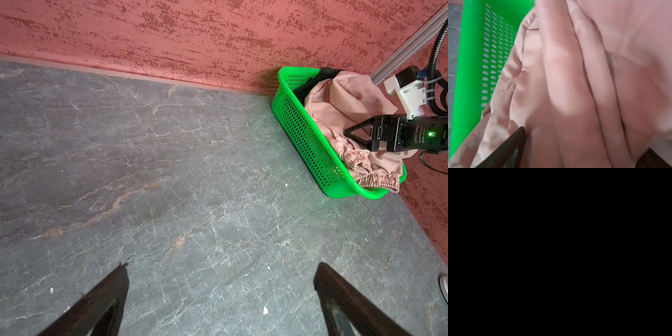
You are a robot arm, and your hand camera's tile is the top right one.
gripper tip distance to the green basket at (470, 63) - 13.3 centimetres.
